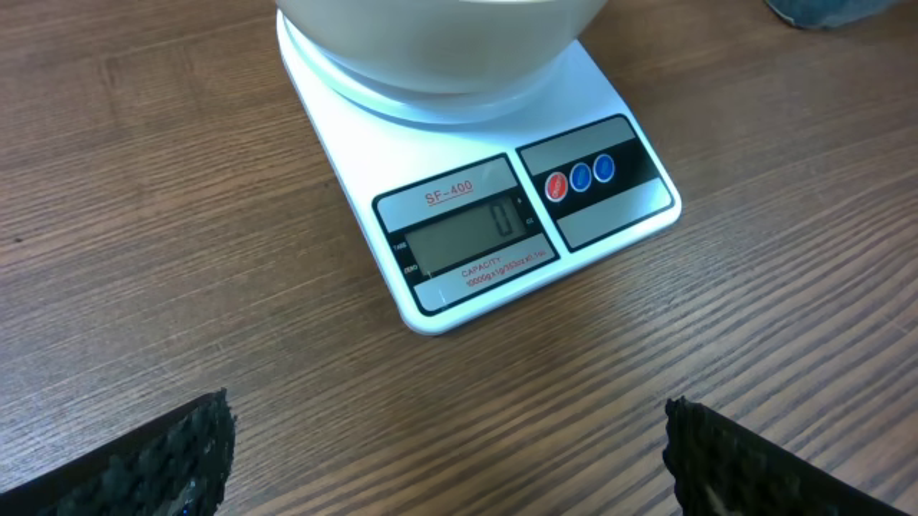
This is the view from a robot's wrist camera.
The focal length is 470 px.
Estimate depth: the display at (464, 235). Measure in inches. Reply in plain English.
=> From the viewpoint of this photo, the display at (464, 235) is 8in away.
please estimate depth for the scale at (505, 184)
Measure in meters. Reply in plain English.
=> The distance from the camera to the scale at (505, 184) is 0.21m.
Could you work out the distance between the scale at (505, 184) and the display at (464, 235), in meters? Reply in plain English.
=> The segment joining the scale at (505, 184) and the display at (464, 235) has a length of 0.03m.
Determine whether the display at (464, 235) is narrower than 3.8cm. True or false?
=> True.
